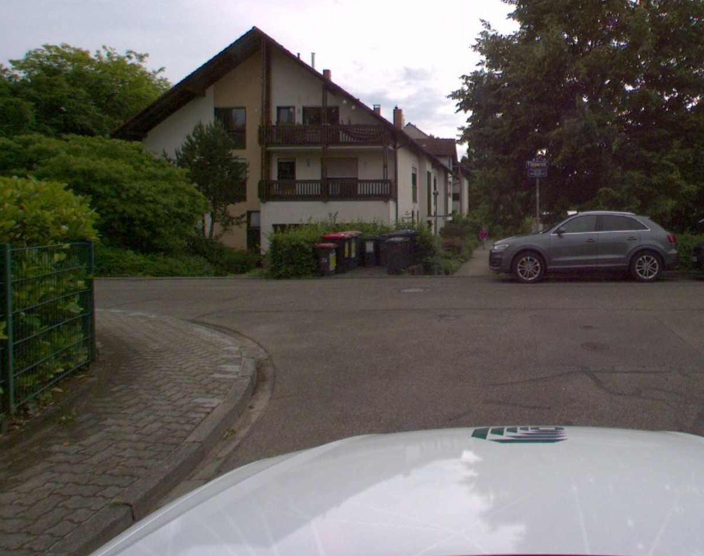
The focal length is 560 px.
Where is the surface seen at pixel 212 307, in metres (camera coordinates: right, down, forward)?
(-2.24, 0.45, 10.95)

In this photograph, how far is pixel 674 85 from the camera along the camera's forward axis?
48.2ft

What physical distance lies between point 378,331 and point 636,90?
464 inches

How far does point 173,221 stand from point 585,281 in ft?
47.9

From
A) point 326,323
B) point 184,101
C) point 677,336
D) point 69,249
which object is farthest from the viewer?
point 184,101

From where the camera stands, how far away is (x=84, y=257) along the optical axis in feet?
18.5

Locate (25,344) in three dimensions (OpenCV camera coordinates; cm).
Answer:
(-205, 40, 457)

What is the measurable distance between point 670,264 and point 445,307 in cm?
577

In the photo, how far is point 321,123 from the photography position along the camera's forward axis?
3441 cm

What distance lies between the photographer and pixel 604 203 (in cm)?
1489

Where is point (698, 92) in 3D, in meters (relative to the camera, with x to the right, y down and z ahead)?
(10.03, -5.30, 14.20)

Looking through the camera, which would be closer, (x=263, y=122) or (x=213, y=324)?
(x=213, y=324)

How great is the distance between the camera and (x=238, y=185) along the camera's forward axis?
32575mm

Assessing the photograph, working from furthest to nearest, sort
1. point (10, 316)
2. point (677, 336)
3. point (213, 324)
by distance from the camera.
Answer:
1. point (213, 324)
2. point (677, 336)
3. point (10, 316)

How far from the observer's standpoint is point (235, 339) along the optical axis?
8009 millimetres

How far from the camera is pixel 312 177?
103 ft

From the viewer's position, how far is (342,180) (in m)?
31.2

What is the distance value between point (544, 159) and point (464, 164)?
188 feet

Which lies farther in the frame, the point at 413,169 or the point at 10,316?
the point at 413,169

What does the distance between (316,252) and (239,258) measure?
12.3m

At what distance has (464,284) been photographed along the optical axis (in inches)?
475

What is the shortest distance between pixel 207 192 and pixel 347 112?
29.0 ft

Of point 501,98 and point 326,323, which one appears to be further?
point 501,98
